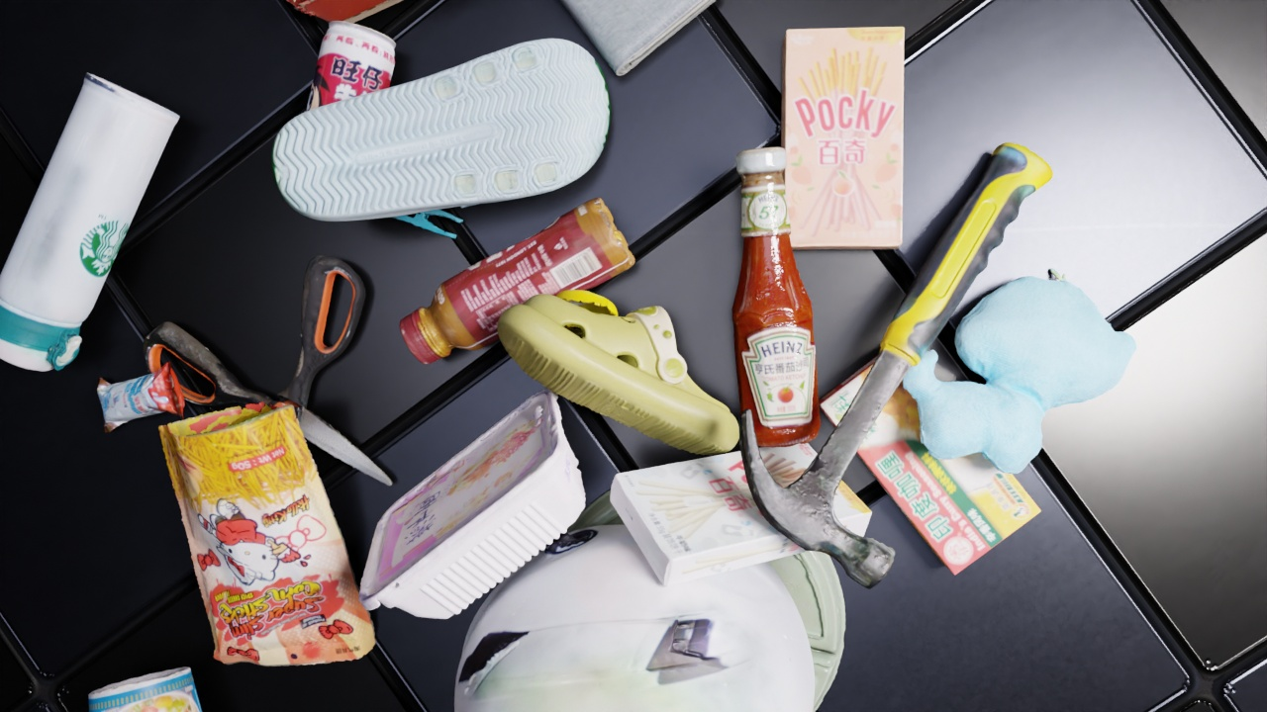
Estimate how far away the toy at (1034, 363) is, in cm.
63.2
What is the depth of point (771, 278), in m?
0.61
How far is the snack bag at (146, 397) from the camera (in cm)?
70.5
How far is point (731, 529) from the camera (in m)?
0.60
